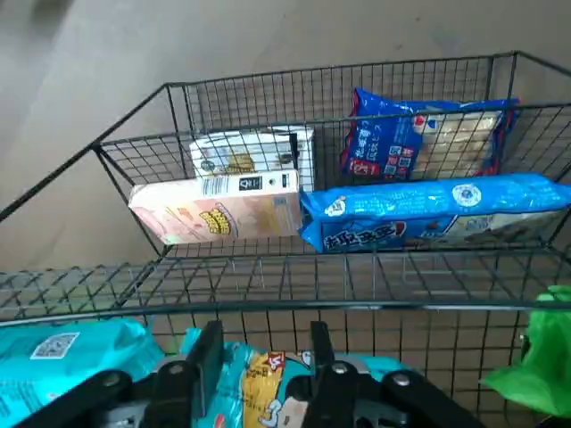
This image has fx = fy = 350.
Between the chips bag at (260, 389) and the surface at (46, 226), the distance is 573 millimetres.
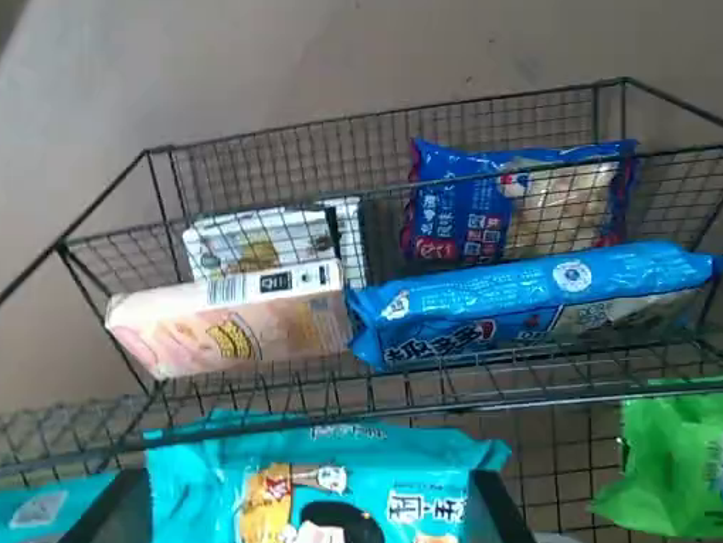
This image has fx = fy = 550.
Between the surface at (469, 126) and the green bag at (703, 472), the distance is 397 millimetres.
